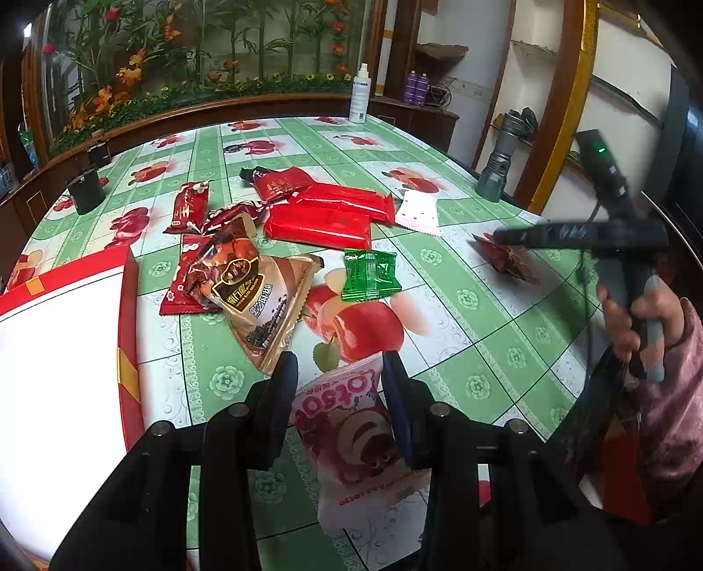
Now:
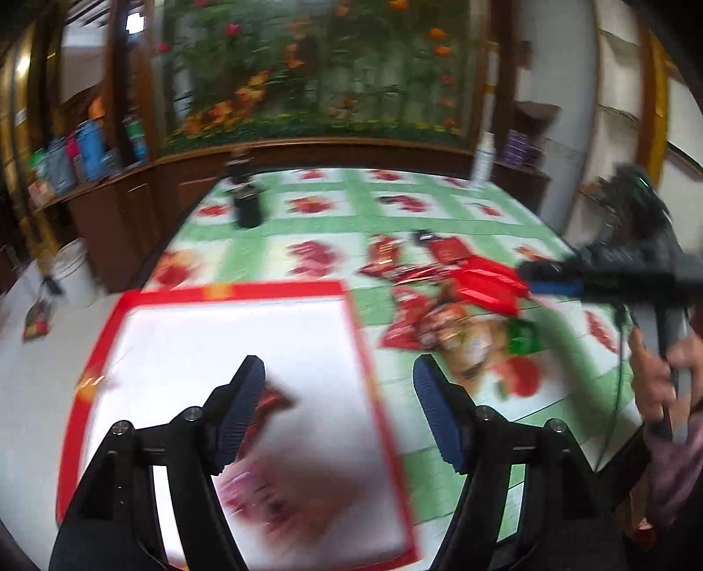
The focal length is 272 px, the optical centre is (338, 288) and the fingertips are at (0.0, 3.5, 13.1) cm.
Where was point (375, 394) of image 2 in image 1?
[131, 377]
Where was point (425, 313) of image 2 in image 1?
[192, 263]
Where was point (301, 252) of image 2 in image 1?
[118, 225]
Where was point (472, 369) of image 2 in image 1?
[260, 330]
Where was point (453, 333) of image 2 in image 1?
[216, 284]
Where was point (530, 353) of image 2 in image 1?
[383, 297]
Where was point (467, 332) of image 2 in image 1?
[258, 280]
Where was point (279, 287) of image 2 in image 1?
[74, 268]
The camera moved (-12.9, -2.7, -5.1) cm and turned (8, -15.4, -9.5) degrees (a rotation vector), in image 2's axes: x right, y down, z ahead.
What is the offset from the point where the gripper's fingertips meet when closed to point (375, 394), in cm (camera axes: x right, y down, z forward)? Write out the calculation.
Same point in image 1: (131, 377)
Lens distortion: too large to triangulate
Depth ≈ 18.6 cm
Right of the camera ≈ 2.7 cm
Down from the camera ≈ 7.7 cm
Offset = (right, down, depth) - fingertips = (2.7, 7.7, 18.6) - (0.0, 3.5, 13.1) = (2.7, 4.2, 5.5) cm
Would the fingertips close on that exact spot? no
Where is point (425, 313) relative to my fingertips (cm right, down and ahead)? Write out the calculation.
Same point in image 1: (192, 263)
Lens distortion: too large to triangulate
Depth ≈ 24.0 cm
Right of the camera ≈ 8.0 cm
Down from the camera ≈ 2.3 cm
Offset = (right, down, depth) - fingertips = (8.0, 2.3, 24.0) - (0.0, 3.5, 13.1) = (8.0, -1.2, 10.9) cm
Would the fingertips close on that exact spot? no
